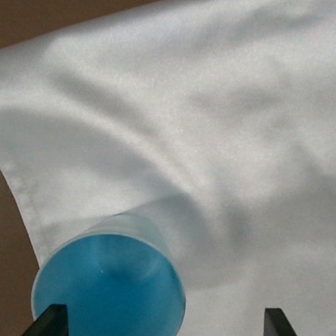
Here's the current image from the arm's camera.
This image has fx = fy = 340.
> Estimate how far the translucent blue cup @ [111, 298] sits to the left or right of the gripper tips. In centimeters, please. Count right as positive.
-4.2
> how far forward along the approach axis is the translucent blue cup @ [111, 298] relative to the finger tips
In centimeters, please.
6.3
